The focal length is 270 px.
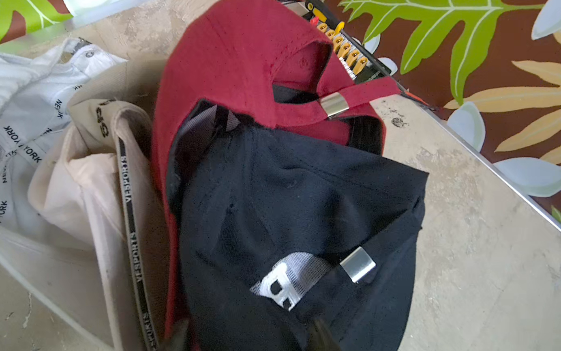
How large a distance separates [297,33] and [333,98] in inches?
2.28

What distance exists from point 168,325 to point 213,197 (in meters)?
0.05

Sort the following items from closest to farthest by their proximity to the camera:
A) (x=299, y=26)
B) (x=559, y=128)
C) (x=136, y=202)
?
(x=136, y=202) → (x=299, y=26) → (x=559, y=128)

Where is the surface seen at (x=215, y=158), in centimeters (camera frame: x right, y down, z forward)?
(-3.2, -0.8, 13.0)

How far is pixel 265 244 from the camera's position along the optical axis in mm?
180

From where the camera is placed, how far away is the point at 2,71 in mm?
178

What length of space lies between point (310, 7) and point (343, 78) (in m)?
0.20

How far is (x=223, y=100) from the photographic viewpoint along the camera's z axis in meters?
0.11

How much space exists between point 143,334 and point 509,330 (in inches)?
13.40

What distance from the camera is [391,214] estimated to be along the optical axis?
209 millimetres

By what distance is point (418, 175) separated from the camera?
0.704 feet

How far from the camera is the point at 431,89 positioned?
17.85 inches

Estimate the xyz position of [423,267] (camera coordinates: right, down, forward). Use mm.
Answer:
(143, 88, 292)

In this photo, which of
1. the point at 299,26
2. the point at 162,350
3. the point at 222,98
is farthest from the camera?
the point at 299,26

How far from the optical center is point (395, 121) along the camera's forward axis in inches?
14.61

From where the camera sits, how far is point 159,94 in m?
0.11

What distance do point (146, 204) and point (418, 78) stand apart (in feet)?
1.50

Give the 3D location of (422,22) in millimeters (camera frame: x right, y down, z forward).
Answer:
(196, -201, 413)

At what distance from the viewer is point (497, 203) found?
0.36 m

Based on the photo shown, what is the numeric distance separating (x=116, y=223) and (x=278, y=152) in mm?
115

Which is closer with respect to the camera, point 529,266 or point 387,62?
point 529,266

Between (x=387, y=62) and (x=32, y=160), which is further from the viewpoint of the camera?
(x=387, y=62)

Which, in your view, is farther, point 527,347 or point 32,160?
point 527,347
